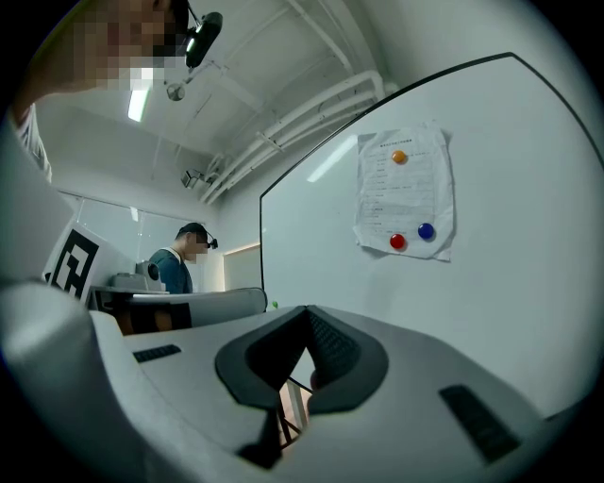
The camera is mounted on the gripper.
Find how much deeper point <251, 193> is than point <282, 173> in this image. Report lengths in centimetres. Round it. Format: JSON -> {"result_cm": 42}
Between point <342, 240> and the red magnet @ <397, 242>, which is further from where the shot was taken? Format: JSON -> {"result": "point <342, 240>"}
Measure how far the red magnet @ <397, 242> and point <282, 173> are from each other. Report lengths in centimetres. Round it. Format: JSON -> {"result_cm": 193}
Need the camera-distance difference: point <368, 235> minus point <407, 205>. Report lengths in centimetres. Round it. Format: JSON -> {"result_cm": 6}
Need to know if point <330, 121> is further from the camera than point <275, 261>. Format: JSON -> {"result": true}
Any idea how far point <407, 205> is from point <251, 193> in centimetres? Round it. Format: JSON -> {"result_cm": 243}
